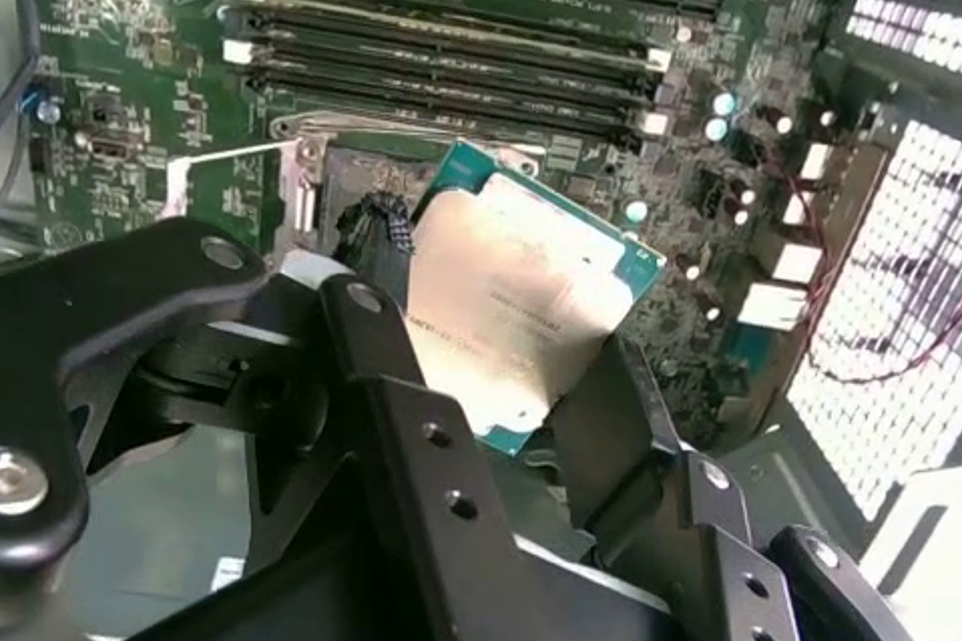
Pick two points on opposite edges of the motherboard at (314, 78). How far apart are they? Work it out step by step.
Physical size ≈ 28.1 cm
Opposite edges: (39, 5), (768, 200)
Apparent size = √((768 − 39)² + (200 − 5)²) = 755 px
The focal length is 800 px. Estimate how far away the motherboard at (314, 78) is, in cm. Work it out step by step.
Distance = focal length × physical size / apparent size = 800 × 28.1 / 755 = 29.8 cm
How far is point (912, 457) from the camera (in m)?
0.235
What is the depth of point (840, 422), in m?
0.276
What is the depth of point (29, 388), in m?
0.072
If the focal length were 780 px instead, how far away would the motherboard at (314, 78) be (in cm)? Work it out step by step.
Distance = focal length × physical size / apparent size = 780 × 28.1 / 755 = 29.0 cm
